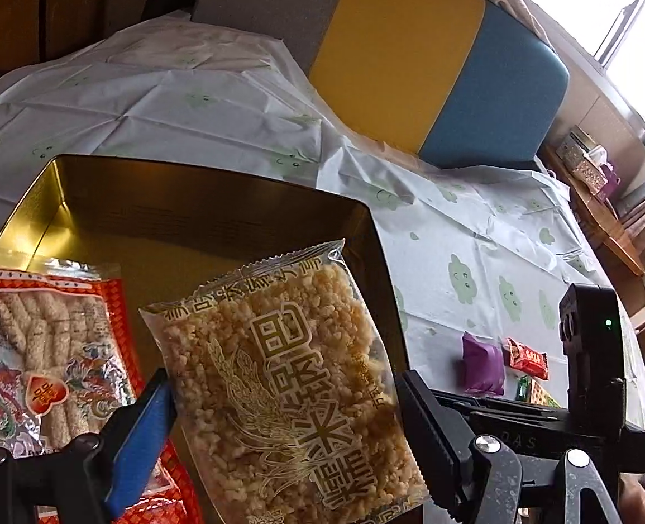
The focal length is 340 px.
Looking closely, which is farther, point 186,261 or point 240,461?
point 186,261

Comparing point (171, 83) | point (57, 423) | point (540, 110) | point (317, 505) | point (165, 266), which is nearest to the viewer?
point (317, 505)

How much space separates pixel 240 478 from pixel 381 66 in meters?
0.950

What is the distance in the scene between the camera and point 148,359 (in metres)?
0.197

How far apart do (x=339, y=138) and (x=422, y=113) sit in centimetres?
57.6

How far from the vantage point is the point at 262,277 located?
0.387 ft

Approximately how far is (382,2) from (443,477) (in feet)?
3.195

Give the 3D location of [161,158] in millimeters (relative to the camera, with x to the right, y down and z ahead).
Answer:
(-162, -108, 313)

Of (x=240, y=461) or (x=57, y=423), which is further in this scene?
(x=57, y=423)

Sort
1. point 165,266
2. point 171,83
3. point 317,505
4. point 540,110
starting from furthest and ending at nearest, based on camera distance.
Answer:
point 540,110, point 171,83, point 165,266, point 317,505

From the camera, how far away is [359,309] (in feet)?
0.390

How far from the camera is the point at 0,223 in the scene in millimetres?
203

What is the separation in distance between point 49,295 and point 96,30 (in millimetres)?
1336

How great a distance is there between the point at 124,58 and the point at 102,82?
0.127 metres

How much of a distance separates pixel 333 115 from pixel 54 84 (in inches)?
25.16

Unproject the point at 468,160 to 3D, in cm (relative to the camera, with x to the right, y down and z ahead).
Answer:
(45.4, -31.3, 95.6)

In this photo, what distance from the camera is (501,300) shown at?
0.389m

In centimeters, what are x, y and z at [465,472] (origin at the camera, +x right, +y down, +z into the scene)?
(3.5, 4.9, 6.5)

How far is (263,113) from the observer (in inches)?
16.97

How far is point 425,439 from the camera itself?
0.085 meters

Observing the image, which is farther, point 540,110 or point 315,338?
point 540,110

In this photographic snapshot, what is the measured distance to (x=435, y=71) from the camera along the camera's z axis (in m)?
0.803

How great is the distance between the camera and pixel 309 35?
76.1 cm
